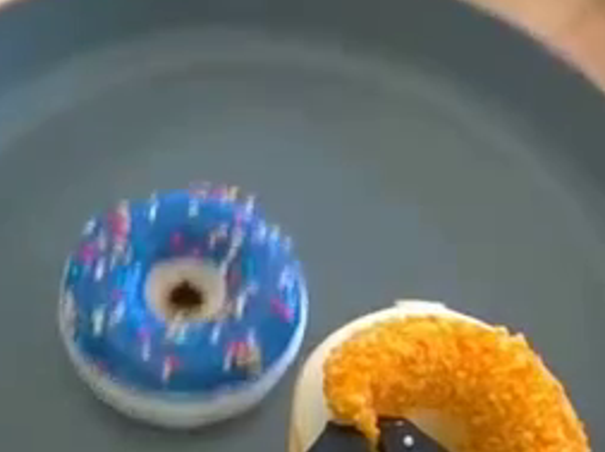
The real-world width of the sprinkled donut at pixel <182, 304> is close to 4.9 cm.
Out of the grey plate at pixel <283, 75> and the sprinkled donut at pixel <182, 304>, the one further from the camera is the grey plate.
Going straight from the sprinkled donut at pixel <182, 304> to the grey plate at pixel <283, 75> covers 7.9 cm.
